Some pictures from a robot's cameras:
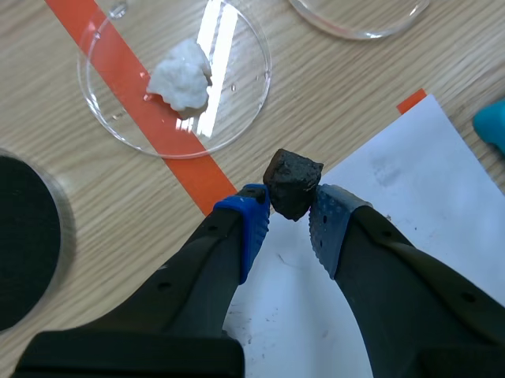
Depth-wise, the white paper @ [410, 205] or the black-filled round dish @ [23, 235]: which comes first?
The black-filled round dish.
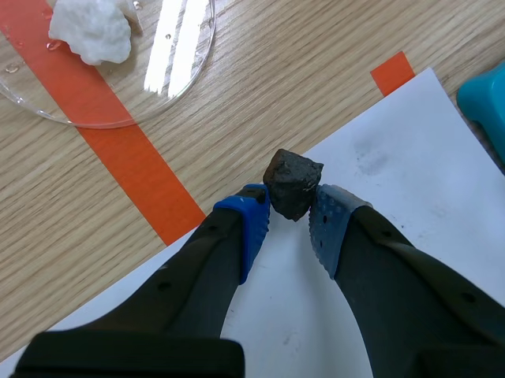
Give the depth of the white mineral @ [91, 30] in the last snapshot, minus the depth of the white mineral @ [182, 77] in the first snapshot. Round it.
-3 centimetres.
